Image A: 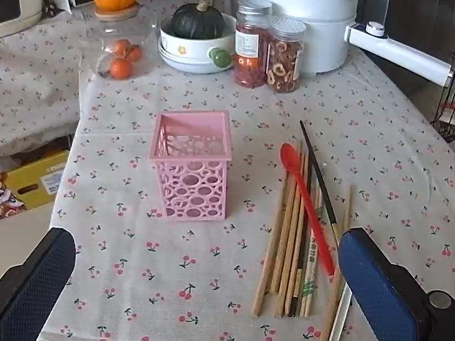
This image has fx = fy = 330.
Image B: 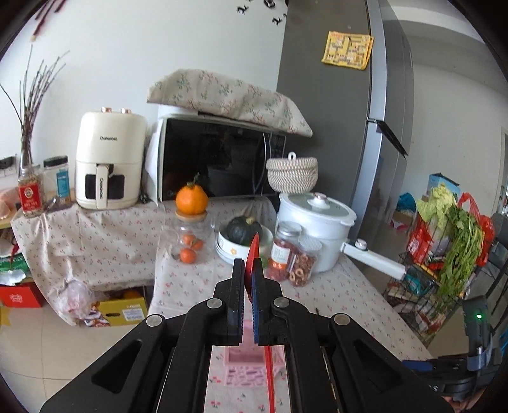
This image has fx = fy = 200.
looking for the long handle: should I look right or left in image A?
right

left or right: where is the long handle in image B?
left

